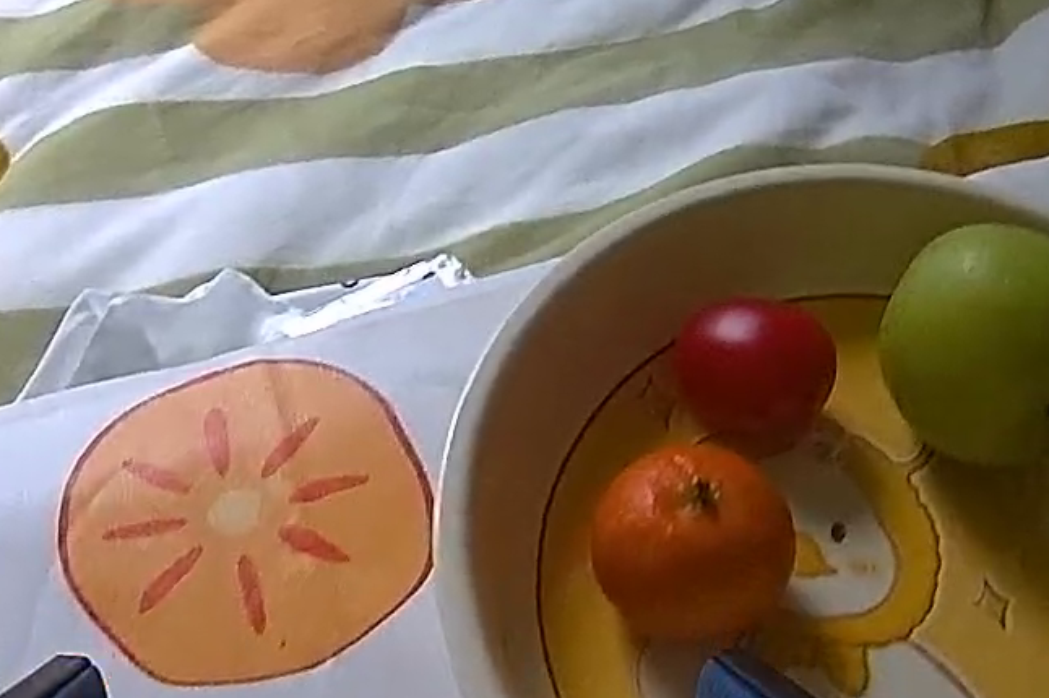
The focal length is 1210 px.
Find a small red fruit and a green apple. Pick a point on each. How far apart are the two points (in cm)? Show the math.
Small red fruit: at (749, 364), depth ≈ 25.1 cm
Green apple: at (1002, 335), depth ≈ 22.6 cm
Gap across the image ≈ 4.9 cm
Depth gap = 25.1 - 22.6 = 2.5 cm
Straight-line distance = √(gap across the image² + depth gap²) = √(4.9² + 2.5²) = 5.5 cm
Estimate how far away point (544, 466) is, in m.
0.251
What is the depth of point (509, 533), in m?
0.235
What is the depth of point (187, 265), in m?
0.564
